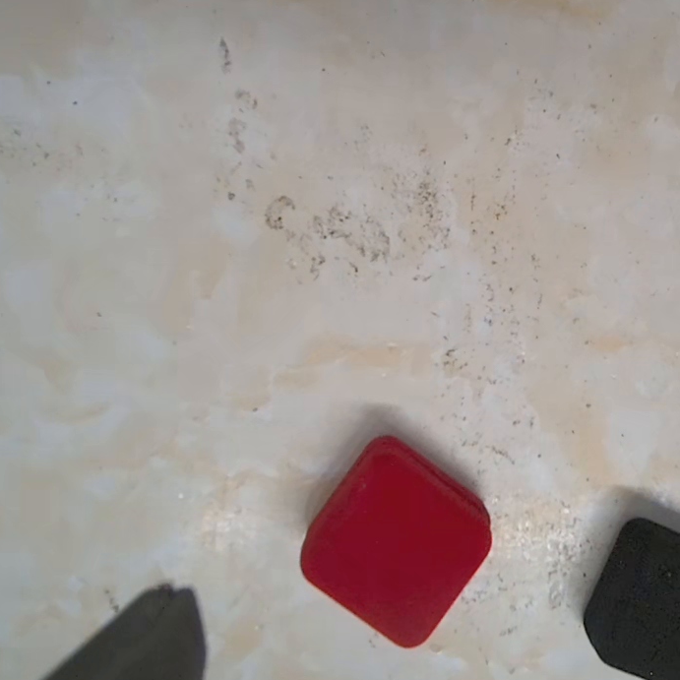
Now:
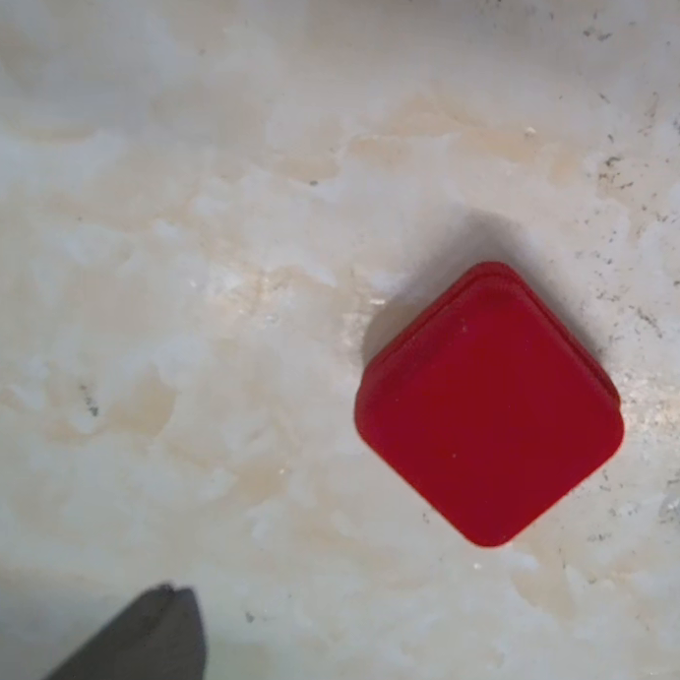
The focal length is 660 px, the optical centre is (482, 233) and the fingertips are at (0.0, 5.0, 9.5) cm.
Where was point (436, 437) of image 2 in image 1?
[361, 571]
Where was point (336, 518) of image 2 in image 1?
[303, 658]
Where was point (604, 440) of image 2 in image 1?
[481, 546]
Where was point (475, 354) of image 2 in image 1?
[376, 502]
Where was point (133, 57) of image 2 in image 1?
[130, 355]
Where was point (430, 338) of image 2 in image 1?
[344, 498]
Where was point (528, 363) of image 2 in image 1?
[413, 500]
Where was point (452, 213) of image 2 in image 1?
[350, 409]
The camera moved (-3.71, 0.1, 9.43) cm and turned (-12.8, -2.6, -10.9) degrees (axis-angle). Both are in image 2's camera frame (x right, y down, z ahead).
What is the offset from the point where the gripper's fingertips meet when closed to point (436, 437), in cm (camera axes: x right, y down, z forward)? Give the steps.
Same point in image 1: (361, 571)
Lens distortion: small
Corrected for the turn = (361, 571) rotated by (12.8, 2.6, 10.9) degrees = (357, 377)
Disparity in x = 357 - 436 = -79 px
Pixels from centre = 357 - 482 = -125 px
Depth = (focal length * move right - pixels from centre * move ahead) / disparity = (660 * (-3.71) - (-125) * 9.43) / (-79) = (-2448.6 - (-1178.75)) / (-79) = -1269.85 / (-79) = 16.1 cm
Right of the camera: about -1.1 cm
Down from the camera: about 4.6 cm
Offset = (right, down, depth) - fingertips = (-1.1, 4.6, 16.1) - (0.0, 5.0, 9.5) = (-1.1, -0.4, 6.6) cm
Between the fingers? no
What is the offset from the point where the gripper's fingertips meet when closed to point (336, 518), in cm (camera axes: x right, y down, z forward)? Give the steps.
Same point in image 1: (303, 658)
Lens distortion: small, but non-square pixels can throw off triangulation
Depth: about 19.7 cm
Right of the camera: about -4.4 cm
Down from the camera: about 7.9 cm
Offset = (right, down, depth) - fingertips = (-4.4, 7.9, 19.7) - (0.0, 5.0, 9.5) = (-4.4, 2.9, 10.2) cm
Between the fingers? no
